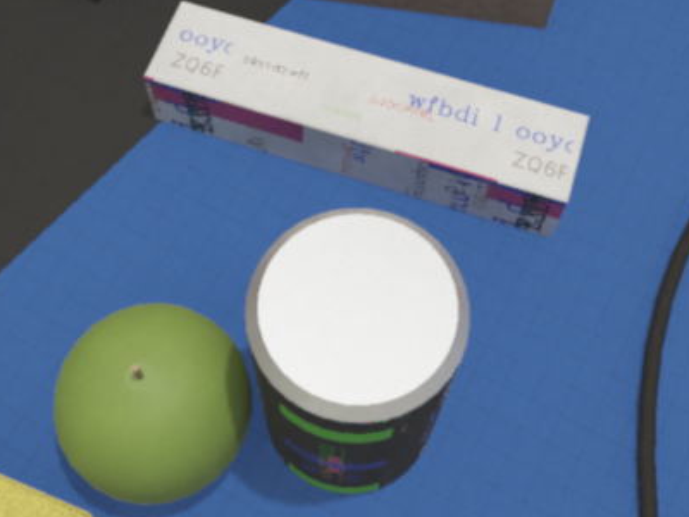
Seen from the camera, the spot at pixel 111,121 lies further off than the spot at pixel 353,409 by about 0.171 m.
Ranking the spot at pixel 312,426 and the spot at pixel 192,124 by depth, the farther comes out as the spot at pixel 192,124.
The spot at pixel 192,124 and the spot at pixel 353,409 sit about 0.206 m from each other.
From the spot at pixel 111,121 to the spot at pixel 312,426 it is 0.213 m.
